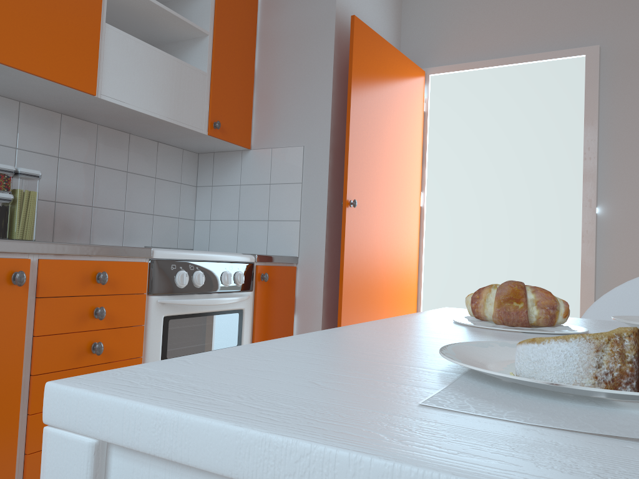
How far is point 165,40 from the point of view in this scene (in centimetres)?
268

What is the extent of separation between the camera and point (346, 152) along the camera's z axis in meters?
2.61

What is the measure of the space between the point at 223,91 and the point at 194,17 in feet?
1.24

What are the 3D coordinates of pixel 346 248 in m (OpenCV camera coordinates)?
(0.20, 0.07, 2.59)

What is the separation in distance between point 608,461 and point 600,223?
3.04 m

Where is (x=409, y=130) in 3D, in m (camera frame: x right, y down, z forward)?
(0.61, -0.59, 3.17)

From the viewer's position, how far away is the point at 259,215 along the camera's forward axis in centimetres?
284

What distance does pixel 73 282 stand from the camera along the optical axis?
1.59m

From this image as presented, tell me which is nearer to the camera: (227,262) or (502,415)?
(502,415)

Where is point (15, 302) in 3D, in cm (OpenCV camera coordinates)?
(-75, 18, 144)

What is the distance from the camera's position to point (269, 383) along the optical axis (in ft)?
1.07

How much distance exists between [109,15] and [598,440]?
8.57 feet

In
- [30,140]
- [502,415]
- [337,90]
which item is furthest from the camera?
[337,90]

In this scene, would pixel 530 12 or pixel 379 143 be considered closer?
pixel 379 143

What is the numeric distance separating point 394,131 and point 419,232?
0.65 metres

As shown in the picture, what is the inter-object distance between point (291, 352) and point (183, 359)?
9 centimetres

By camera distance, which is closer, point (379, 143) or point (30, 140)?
point (30, 140)

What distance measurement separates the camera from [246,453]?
0.24 metres

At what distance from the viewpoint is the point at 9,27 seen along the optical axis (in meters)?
1.74

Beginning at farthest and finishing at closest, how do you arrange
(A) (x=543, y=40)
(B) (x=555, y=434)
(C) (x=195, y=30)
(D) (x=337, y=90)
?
1. (A) (x=543, y=40)
2. (D) (x=337, y=90)
3. (C) (x=195, y=30)
4. (B) (x=555, y=434)

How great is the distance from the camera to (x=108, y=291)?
66.9 inches

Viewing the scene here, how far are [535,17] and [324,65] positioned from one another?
1330 millimetres

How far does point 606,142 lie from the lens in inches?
114
